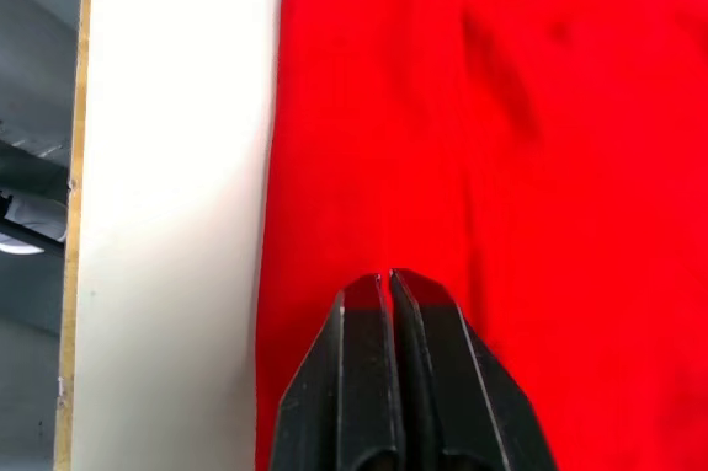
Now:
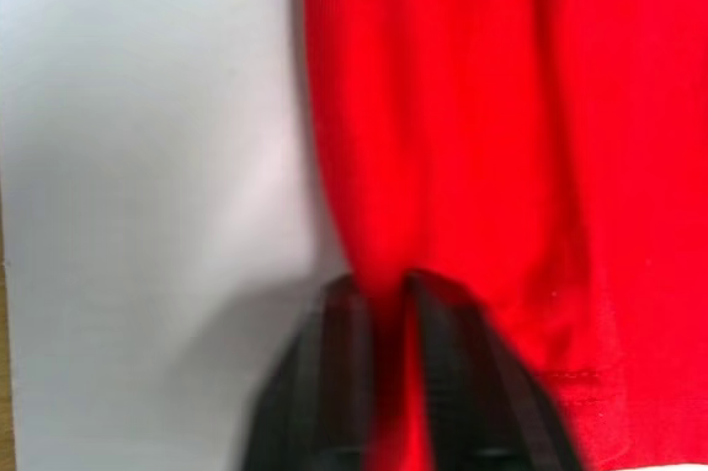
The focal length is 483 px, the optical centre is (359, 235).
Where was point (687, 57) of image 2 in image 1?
out of view
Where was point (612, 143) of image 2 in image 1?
out of view
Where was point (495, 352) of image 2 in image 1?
on the gripper
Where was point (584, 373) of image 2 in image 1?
out of view
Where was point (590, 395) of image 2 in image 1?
out of view
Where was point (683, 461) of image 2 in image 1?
out of view
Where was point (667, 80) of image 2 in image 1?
out of view
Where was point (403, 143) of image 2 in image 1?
out of view
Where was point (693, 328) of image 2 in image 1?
out of view
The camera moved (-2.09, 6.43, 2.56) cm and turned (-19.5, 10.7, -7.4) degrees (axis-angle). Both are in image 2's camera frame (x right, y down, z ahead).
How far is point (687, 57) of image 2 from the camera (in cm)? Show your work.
Same point in image 1: out of view, so can't triangulate
Estimated depth ≈ 11.7 cm
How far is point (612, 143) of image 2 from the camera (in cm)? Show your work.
Same point in image 1: out of view, so can't triangulate
Estimated depth ≈ 10.9 cm
